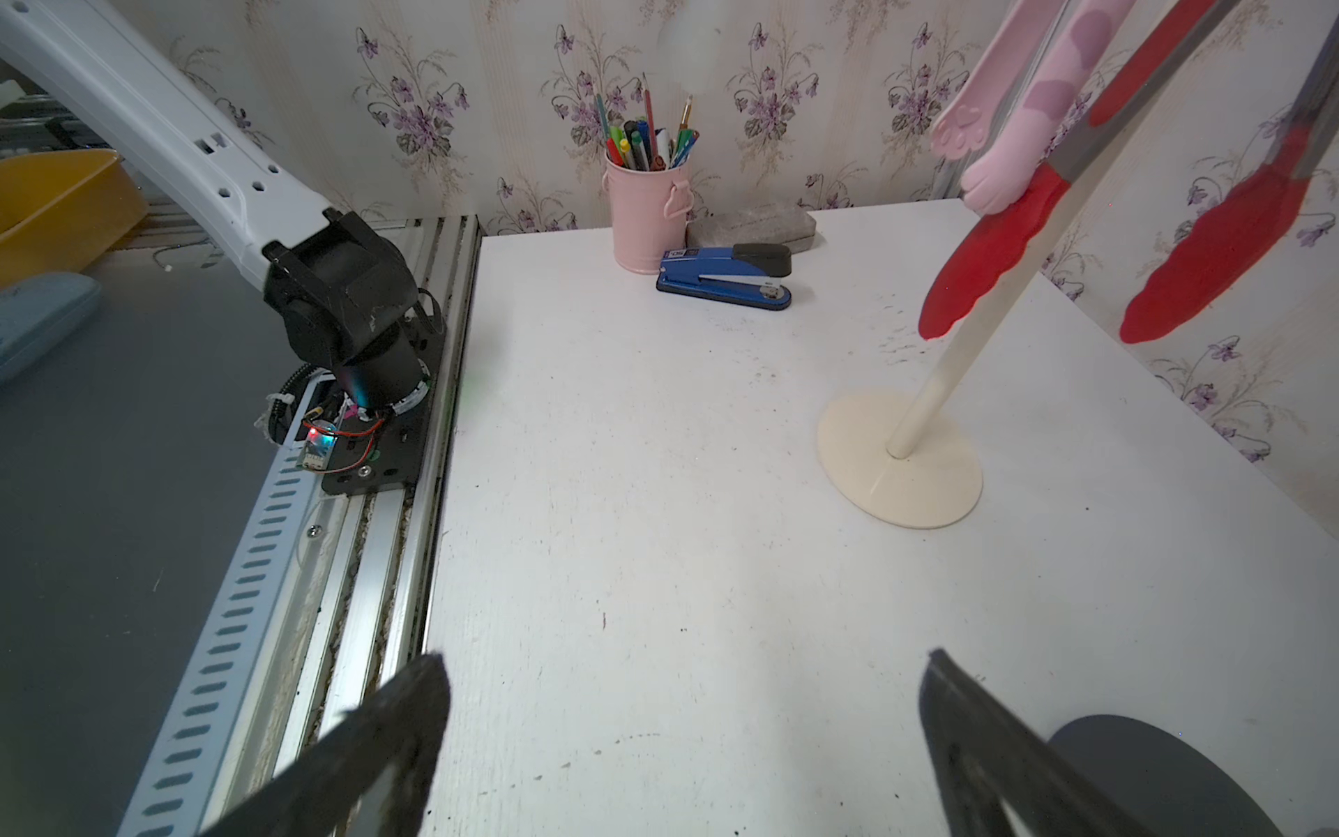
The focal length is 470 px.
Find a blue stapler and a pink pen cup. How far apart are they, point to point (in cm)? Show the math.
Blue stapler: at (727, 274), depth: about 53.3 cm
Pink pen cup: at (648, 196), depth: about 50.4 cm
Difference across the image: about 11.3 cm
Depth difference = 53.3 - 50.4 = 2.9 cm
Distance = sqrt(difference across the image^2 + depth difference^2) = sqrt(11.3^2 + 2.9^2) = 11.7 cm
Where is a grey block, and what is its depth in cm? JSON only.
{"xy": [778, 222], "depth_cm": 59.7}
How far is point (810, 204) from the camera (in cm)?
73.4
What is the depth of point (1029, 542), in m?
0.369
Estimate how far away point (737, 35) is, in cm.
56.3
